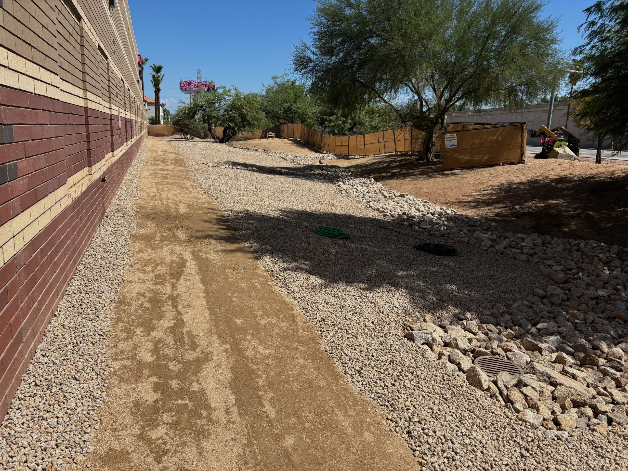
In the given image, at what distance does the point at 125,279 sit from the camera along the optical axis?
5.88 metres

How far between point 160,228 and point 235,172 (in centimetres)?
1041

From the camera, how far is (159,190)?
11867 mm

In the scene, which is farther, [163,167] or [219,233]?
[163,167]

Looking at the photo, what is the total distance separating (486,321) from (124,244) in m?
5.67

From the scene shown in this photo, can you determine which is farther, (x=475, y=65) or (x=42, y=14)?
(x=475, y=65)

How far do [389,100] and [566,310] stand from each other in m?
19.2

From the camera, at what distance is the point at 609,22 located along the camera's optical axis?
12234mm

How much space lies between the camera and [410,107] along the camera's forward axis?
26609 millimetres

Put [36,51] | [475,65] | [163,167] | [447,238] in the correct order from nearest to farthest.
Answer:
1. [36,51]
2. [447,238]
3. [163,167]
4. [475,65]

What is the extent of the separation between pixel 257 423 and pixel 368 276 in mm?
3916

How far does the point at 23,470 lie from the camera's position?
2846mm

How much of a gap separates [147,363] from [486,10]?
21.5 metres

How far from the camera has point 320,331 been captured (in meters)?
5.34

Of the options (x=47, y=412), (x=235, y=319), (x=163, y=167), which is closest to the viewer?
(x=47, y=412)

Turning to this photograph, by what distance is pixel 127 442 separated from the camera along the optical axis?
3.28 meters

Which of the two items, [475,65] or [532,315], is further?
[475,65]

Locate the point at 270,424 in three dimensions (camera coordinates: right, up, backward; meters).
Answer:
(-0.36, -1.56, -3.72)

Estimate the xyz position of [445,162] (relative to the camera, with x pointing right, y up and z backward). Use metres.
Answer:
(6.12, 3.41, -20.84)

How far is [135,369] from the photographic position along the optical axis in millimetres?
4125

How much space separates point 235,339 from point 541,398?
320 centimetres

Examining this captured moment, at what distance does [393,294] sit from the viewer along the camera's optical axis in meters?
6.66

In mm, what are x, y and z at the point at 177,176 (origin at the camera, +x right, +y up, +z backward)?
(-4485, 1926, -14781)
